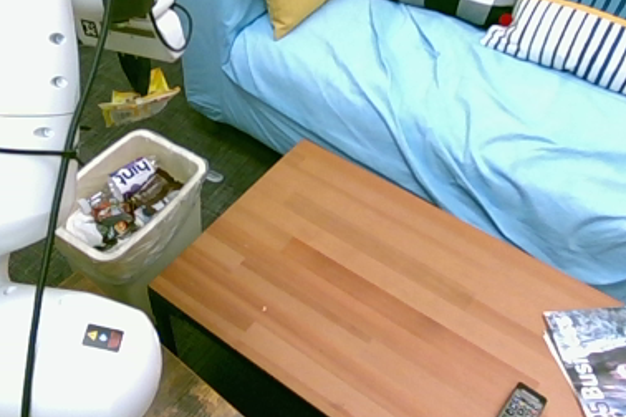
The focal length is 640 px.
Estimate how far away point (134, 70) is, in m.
1.10
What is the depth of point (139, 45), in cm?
103.7
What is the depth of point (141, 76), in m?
1.10
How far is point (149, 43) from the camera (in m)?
1.02
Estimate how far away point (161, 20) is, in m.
0.99
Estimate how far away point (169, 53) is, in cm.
100.9
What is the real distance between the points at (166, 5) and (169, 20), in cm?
2.4
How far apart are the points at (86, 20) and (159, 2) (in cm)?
15.8
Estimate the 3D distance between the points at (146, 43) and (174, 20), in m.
0.06
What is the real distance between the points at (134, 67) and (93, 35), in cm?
8.6
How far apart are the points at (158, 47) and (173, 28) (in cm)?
4.0
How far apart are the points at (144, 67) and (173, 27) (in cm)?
11.4
